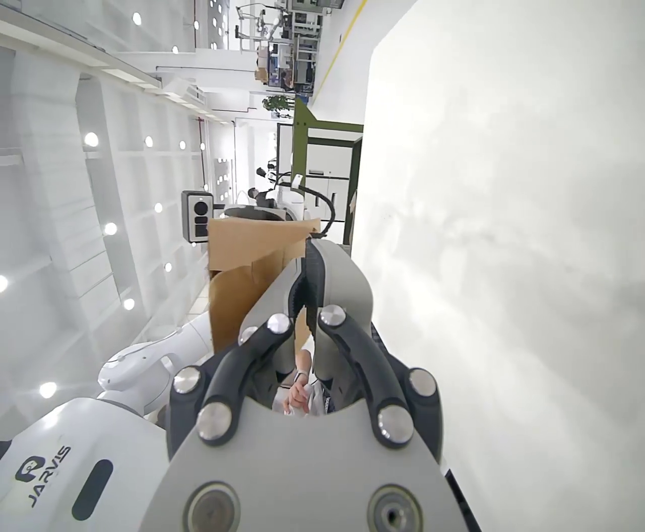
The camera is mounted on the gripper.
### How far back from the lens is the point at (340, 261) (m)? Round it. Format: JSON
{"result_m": 0.10}

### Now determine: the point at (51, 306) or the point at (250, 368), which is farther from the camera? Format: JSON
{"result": "point at (51, 306)"}

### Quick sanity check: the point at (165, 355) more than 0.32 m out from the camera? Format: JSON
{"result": true}

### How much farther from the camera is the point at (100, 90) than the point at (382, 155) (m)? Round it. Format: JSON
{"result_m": 3.24}

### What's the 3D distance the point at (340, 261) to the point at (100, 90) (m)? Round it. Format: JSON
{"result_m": 5.79}

